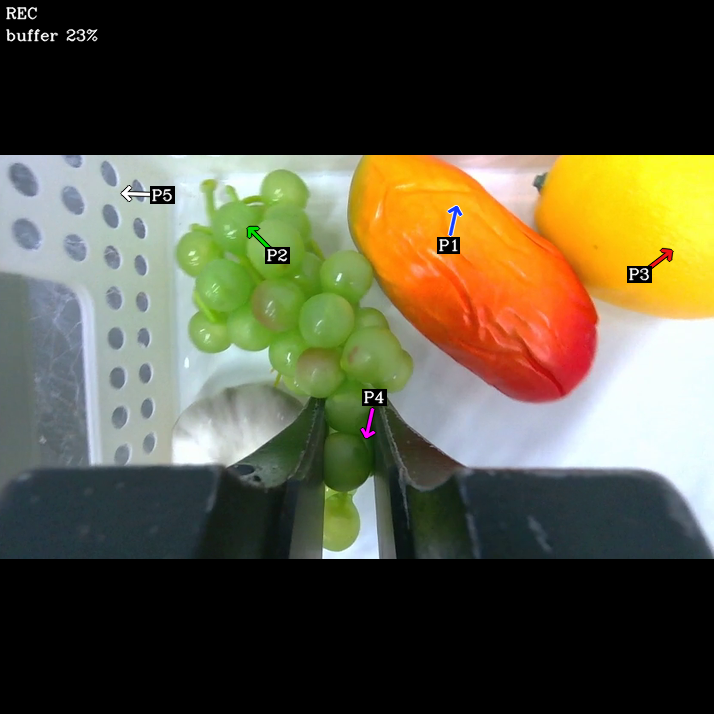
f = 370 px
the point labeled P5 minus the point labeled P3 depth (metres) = 0.022
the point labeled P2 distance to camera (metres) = 0.132
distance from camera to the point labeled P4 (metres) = 0.125
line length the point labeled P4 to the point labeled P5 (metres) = 0.127
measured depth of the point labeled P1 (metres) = 0.119
